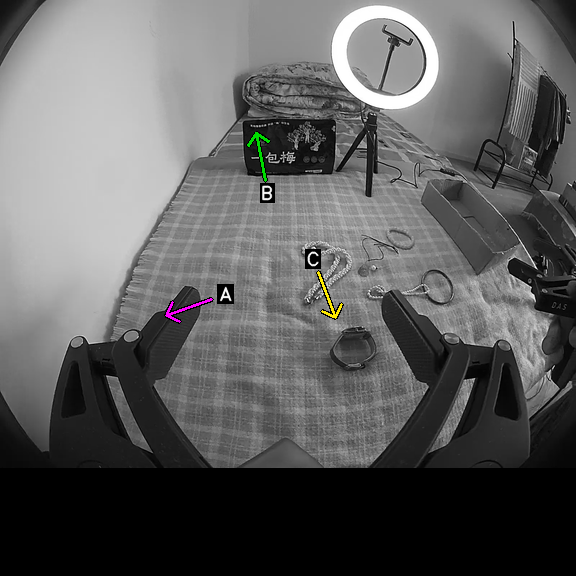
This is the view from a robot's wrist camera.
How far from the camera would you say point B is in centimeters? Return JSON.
{"result_cm": 51.0}
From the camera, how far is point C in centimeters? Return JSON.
{"result_cm": 28.3}
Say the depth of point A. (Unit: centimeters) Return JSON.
{"result_cm": 7.9}
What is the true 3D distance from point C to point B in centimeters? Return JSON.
{"result_cm": 44.5}
